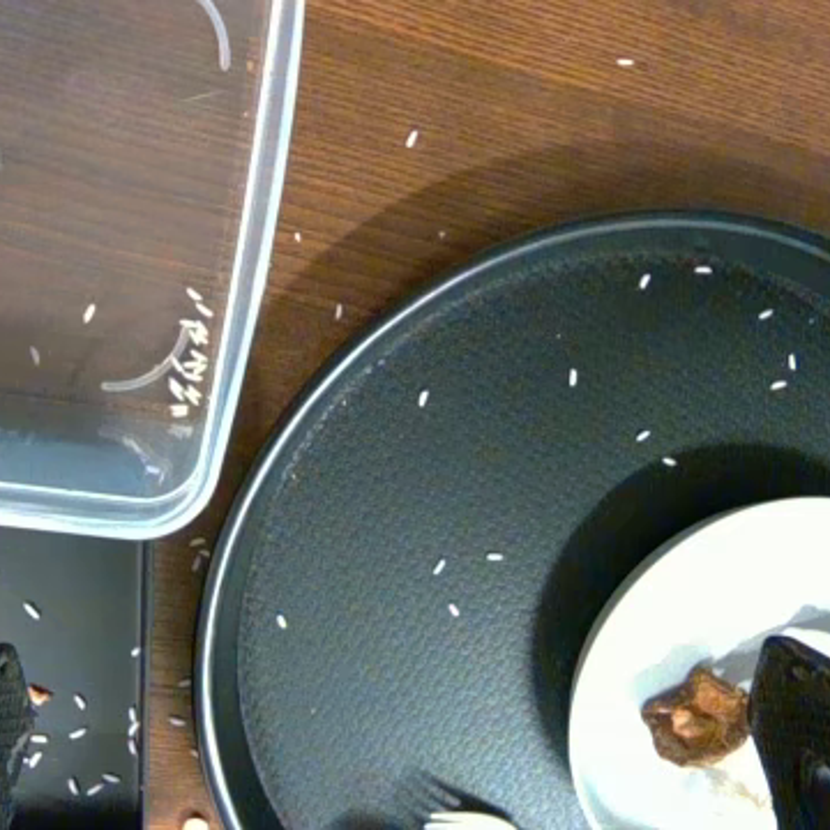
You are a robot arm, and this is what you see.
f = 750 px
If the round black tray at pixel (x=549, y=416) were picked up and set down at the plate at pixel (x=801, y=563), which way would it have moved across the image: left or right?

right

Is the round black tray at pixel (x=549, y=416) located up or down from the plate at pixel (x=801, y=563), as seen in the picture?

up

Would moving the gripper ahead by 11 centimeters carry its fingertips past the round black tray at pixel (x=549, y=416)? (yes/no)

No.

